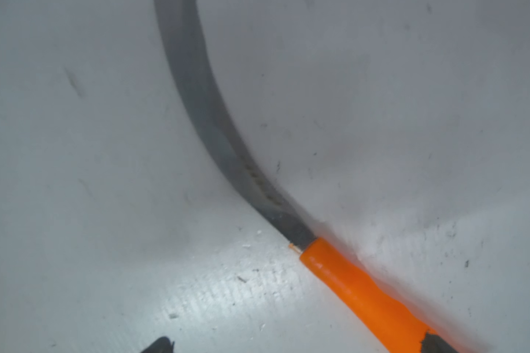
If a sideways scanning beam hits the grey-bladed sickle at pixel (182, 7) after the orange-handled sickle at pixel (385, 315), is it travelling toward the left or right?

left

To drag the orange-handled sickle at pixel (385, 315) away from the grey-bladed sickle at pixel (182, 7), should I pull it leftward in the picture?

no

